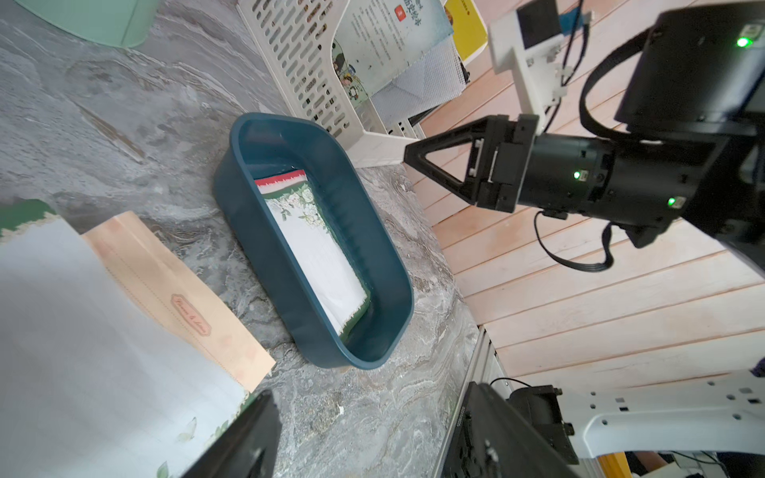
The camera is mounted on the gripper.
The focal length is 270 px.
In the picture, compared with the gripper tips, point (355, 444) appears lower.
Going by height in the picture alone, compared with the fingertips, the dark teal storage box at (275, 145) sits higher.
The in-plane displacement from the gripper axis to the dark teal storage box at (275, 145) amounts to 0.111 metres left and 0.046 metres up.
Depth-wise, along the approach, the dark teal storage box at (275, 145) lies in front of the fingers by 0.248 metres.
